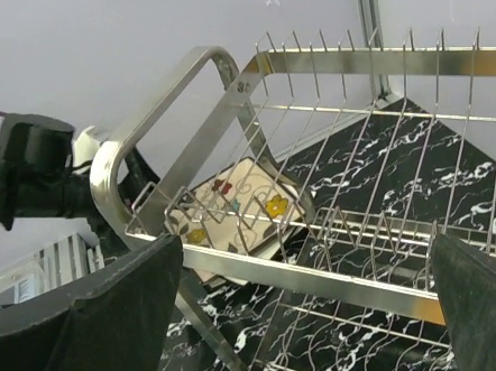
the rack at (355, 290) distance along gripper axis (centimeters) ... 4
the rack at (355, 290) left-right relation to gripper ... right
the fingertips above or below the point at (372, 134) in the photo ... below
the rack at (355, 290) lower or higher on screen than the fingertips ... lower
